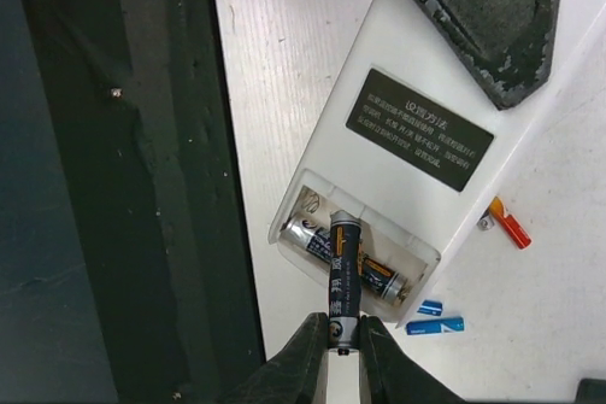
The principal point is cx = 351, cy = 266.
Prompt: Locate the dark label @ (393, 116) relative to the gripper fingertips. Express the answer as x, y, z in millimetres on the camera axes x right, y down, z forward.
Response: (14, -58, -25)

Prompt: Please state where the dark battery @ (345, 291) is relative to the camera as three numbers (x, y, z) in millimetres, using axes x right, y down, z forward.
Response: (-2, 8, 143)

